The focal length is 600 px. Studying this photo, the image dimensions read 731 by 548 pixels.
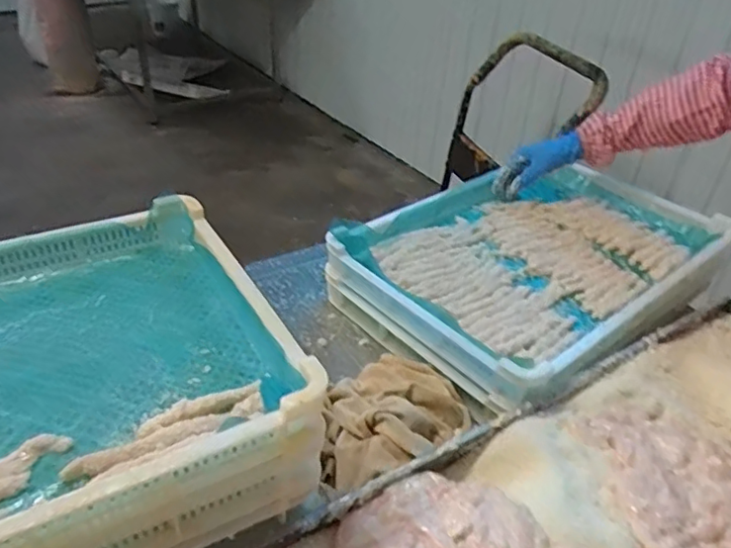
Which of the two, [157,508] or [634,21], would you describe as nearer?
[157,508]

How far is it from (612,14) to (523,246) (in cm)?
156.5

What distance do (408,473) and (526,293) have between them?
15.19 inches

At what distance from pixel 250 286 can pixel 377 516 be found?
0.265 m

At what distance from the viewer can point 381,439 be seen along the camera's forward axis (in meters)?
0.691

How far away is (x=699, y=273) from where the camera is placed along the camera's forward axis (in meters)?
0.968

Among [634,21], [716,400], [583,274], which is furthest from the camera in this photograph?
[634,21]

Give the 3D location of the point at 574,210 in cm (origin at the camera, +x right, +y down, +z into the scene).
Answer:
(38.3, -11.7, 113.0)

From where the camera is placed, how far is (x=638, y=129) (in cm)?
104.0

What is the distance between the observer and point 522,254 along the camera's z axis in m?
1.012

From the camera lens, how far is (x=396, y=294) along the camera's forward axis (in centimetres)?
87.5

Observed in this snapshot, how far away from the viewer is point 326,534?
59.8cm

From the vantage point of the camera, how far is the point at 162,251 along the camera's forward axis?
2.437 ft

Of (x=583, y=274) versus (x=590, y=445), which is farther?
(x=583, y=274)

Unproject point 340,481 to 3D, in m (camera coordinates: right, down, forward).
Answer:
(-0.028, 0.234, 0.681)

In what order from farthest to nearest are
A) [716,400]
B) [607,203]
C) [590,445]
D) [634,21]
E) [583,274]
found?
1. [634,21]
2. [607,203]
3. [583,274]
4. [716,400]
5. [590,445]

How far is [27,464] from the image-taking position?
18.72 inches

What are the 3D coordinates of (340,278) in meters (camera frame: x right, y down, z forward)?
(-0.038, 0.007, 0.928)

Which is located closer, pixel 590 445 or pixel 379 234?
pixel 590 445

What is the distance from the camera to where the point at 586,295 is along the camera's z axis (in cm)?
92.4

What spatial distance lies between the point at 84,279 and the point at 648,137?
0.907m

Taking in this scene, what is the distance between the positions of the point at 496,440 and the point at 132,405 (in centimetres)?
40.0

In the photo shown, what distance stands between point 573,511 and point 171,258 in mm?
531
